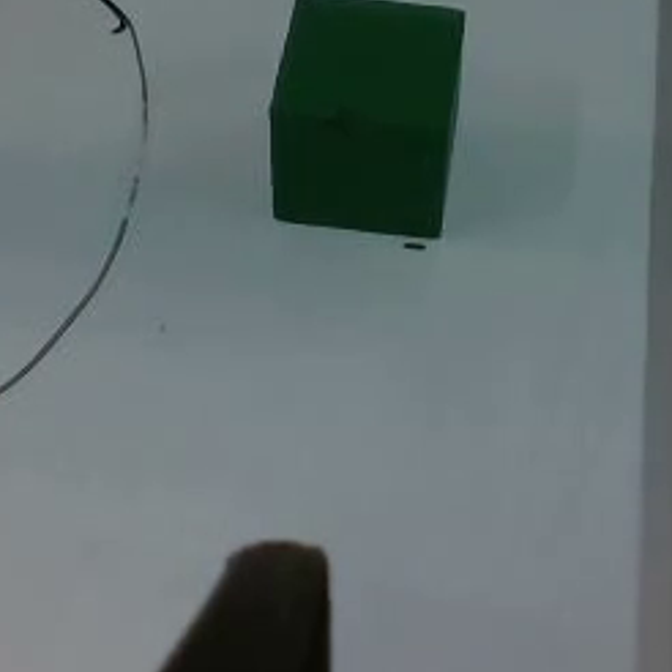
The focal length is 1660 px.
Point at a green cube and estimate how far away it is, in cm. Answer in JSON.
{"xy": [364, 107], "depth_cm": 44.7}
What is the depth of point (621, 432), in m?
0.438
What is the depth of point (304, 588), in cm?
10.7
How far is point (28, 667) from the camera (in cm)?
39.3
